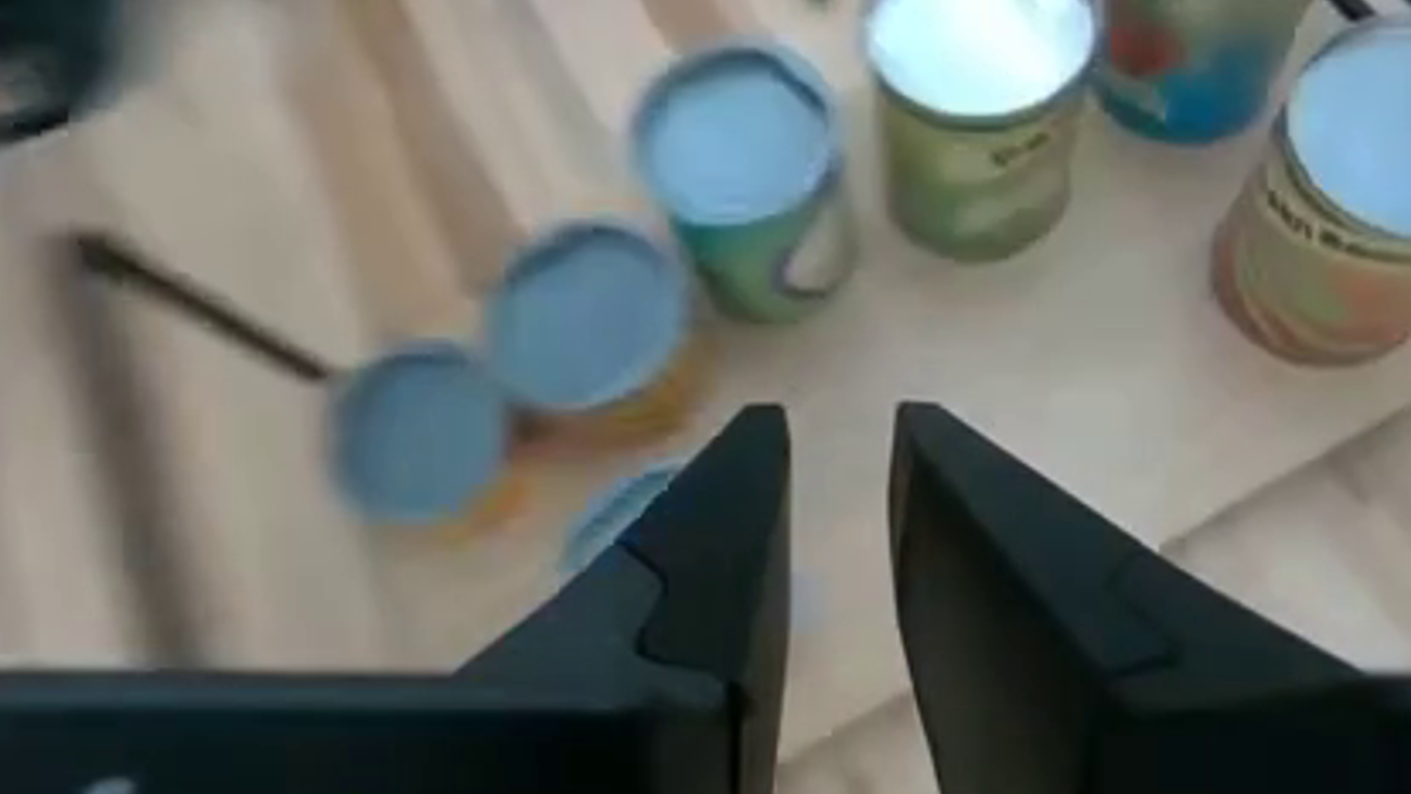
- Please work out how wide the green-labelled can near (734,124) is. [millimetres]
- about 55 millimetres
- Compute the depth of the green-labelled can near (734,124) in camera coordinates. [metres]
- about 0.347 metres
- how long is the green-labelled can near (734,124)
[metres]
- about 0.095 metres
